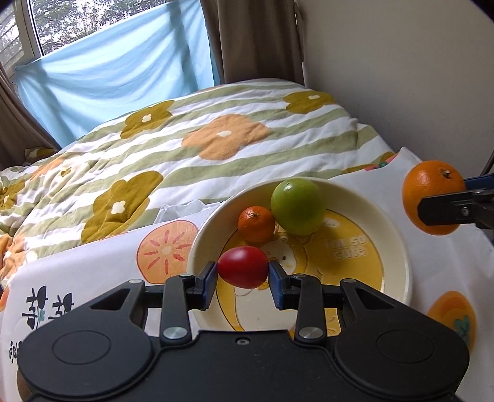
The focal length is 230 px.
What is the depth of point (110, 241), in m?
0.27
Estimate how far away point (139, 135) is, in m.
0.86
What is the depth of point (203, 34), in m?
1.07
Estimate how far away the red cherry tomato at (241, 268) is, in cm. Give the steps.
Real size ≈ 2.7 cm
Edge pixels: (241, 287), (243, 246)
Size in pixels = √((243 − 241)² + (287 − 246)²) = 41 px
Depth = focal length × real size / size in pixels = 230 × 2.7 / 41 = 15.1 cm
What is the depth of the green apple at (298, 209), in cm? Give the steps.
Real size ≈ 5.7 cm
Edge pixels: (288, 179), (307, 235)
Size in pixels = √((307 − 288)² + (235 − 179)²) = 59 px
Depth = focal length × real size / size in pixels = 230 × 5.7 / 59 = 22.2 cm
